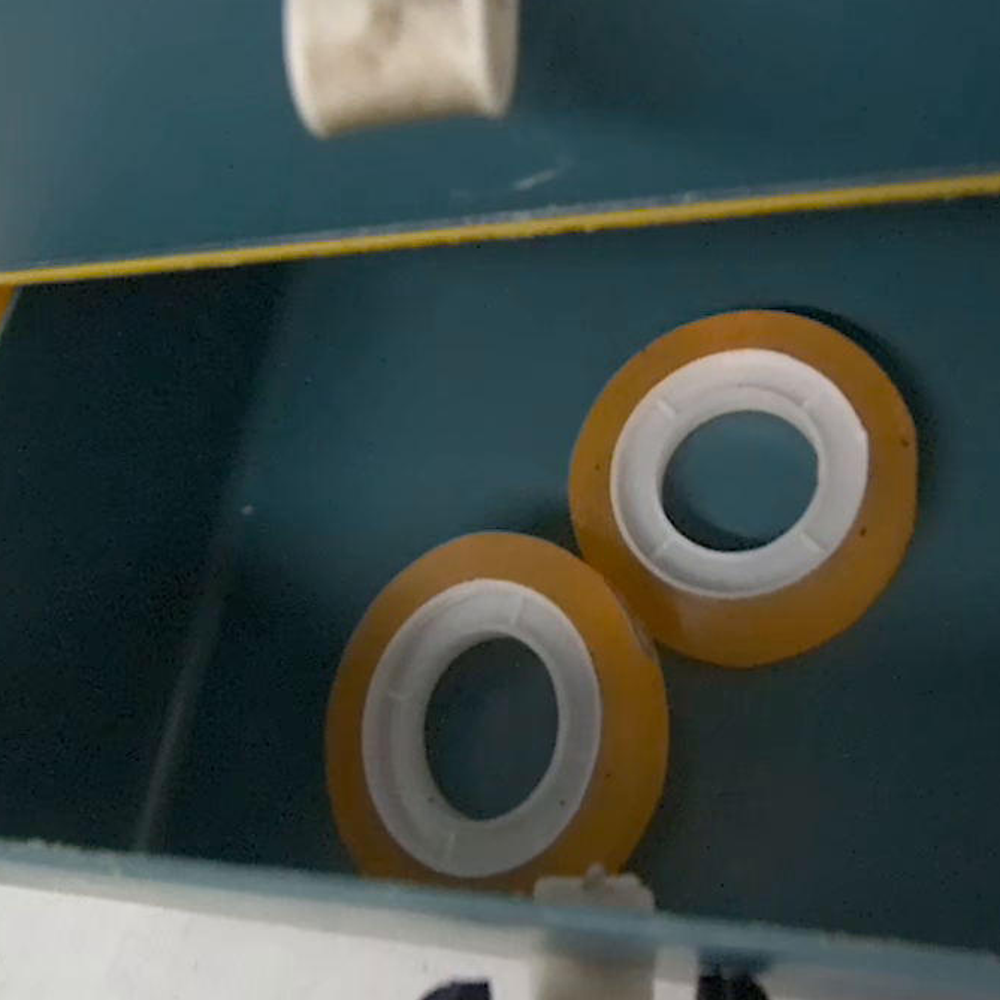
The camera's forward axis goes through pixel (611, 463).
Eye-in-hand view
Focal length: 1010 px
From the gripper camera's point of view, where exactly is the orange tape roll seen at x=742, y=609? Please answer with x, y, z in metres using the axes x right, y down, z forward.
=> (0.022, 0.020, 0.152)
